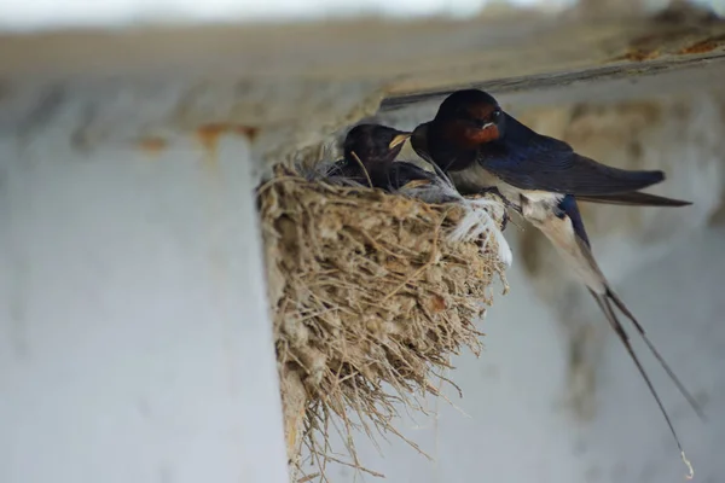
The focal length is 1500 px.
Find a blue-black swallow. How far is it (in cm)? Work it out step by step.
Location: (541, 195)
Edges: (451, 97), (701, 415)
Span in the image = √((701 - 451)² + (415 - 97)²) = 405 px
True span ≈ 17.0 cm
Distance from the camera = focal length × true span / span in the image = 1500 × 17.0 / 405 = 63.0 cm
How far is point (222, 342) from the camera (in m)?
0.430
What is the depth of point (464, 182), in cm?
63.5
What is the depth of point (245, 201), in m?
0.434
